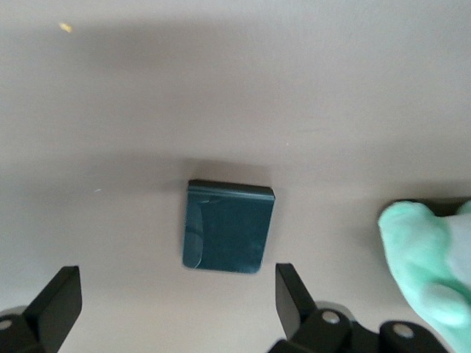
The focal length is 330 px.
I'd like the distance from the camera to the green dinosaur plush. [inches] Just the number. 8.9
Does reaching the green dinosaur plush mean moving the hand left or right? right
